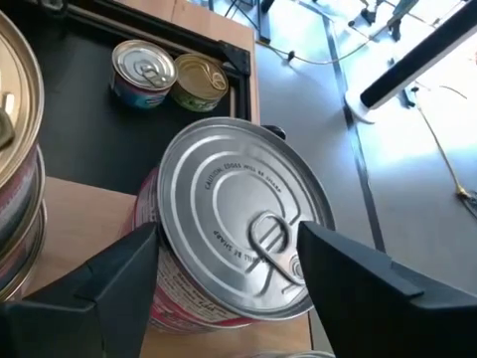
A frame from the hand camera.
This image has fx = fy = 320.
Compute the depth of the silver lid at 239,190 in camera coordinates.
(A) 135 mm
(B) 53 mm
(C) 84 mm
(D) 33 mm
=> (A) 135 mm
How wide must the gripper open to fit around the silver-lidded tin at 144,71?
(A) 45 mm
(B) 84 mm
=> (B) 84 mm
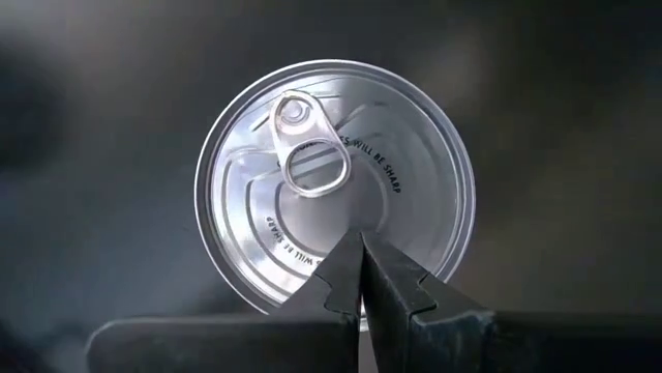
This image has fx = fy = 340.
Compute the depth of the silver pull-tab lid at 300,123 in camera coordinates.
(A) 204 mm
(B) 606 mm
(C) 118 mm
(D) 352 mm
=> (C) 118 mm
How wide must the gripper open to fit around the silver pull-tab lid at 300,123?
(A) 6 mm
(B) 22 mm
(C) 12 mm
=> (B) 22 mm
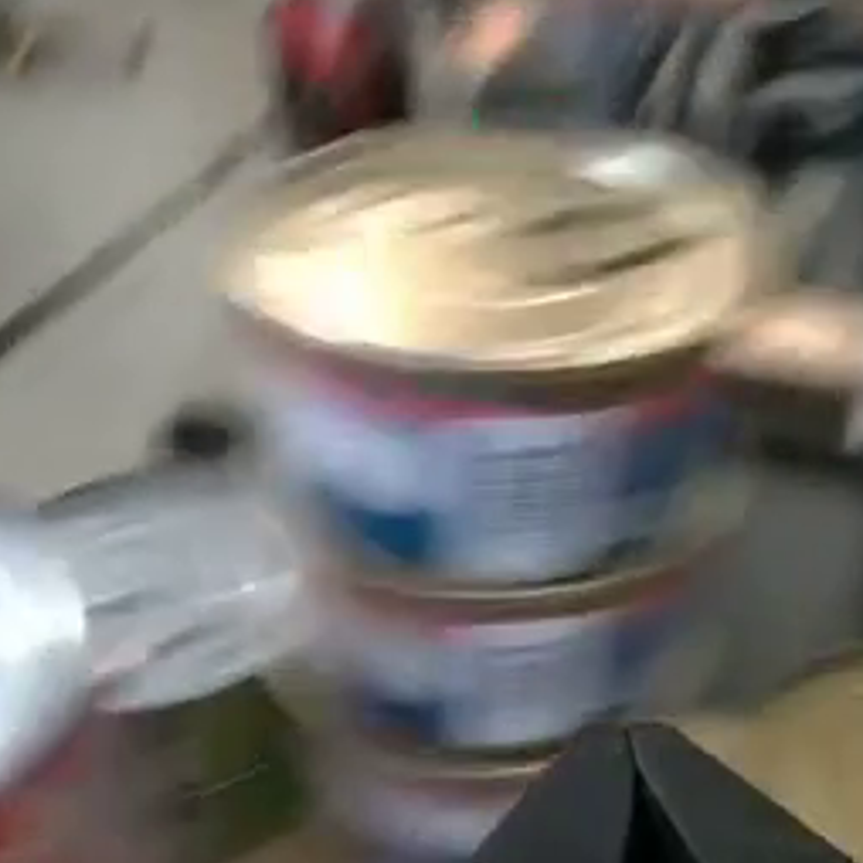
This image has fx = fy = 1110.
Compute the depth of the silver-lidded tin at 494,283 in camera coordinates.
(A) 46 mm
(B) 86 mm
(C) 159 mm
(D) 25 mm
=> (C) 159 mm
